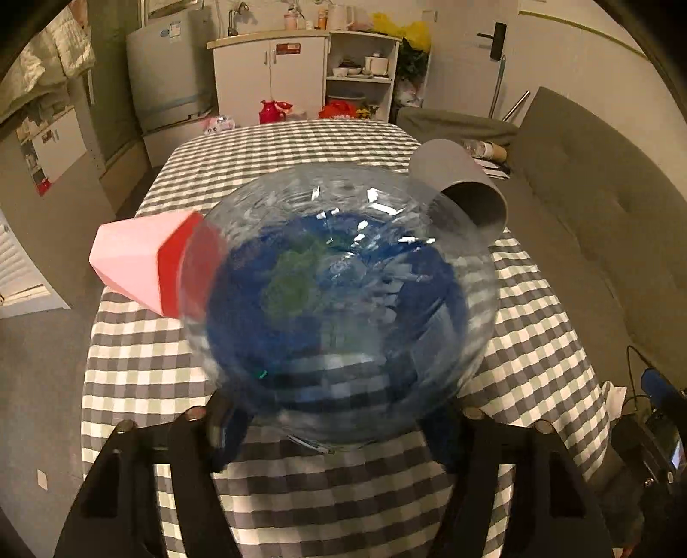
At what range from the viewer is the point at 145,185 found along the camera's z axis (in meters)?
1.269

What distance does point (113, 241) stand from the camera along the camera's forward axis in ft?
0.409

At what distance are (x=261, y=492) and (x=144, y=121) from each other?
2.049 meters

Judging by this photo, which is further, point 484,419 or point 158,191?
point 158,191

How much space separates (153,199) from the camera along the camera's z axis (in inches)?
9.60

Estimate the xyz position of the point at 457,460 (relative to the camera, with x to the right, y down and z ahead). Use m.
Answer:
(0.037, 0.050, 0.061)

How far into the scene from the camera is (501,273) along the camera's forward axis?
0.194 meters

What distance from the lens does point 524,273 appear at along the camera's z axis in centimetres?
19.4

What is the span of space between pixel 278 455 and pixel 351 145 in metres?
0.363

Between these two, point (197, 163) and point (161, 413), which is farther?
point (197, 163)

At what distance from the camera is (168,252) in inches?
4.63

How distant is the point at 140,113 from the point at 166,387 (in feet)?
6.480

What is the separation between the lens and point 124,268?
0.120 m

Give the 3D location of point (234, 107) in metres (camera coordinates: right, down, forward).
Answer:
(-0.661, -1.241, 1.352)

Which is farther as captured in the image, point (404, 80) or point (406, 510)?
point (404, 80)

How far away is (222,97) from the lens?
4.159 feet

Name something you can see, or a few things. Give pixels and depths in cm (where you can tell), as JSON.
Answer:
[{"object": "pink cup", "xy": [146, 262], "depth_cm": 11.2}, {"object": "blue cup", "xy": [339, 296]}]

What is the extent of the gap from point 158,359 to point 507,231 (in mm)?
332
